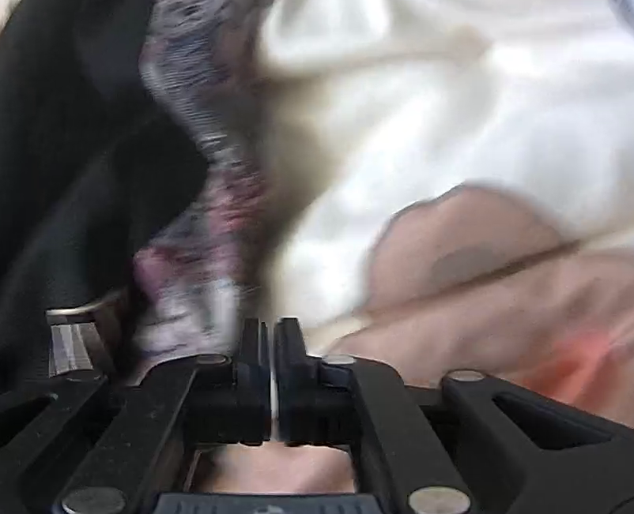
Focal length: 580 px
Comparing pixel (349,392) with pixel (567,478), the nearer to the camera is pixel (567,478).
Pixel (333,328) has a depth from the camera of 21.4 centimeters.
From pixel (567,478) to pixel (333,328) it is 15.2 centimeters.
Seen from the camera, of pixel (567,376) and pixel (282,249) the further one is pixel (282,249).
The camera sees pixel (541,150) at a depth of 17.3 centimeters.
